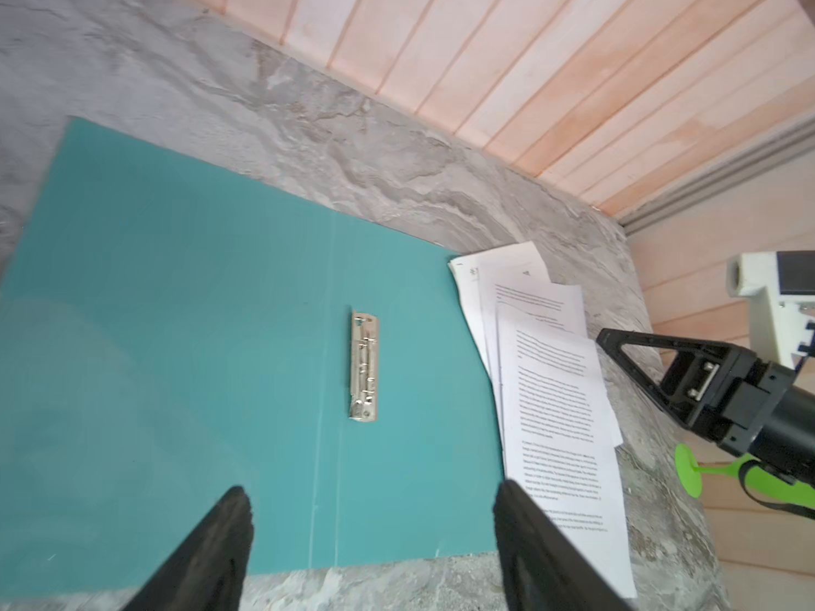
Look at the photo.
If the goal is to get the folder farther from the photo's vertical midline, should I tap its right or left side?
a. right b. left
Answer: a. right
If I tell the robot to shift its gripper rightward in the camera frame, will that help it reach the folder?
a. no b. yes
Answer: a. no
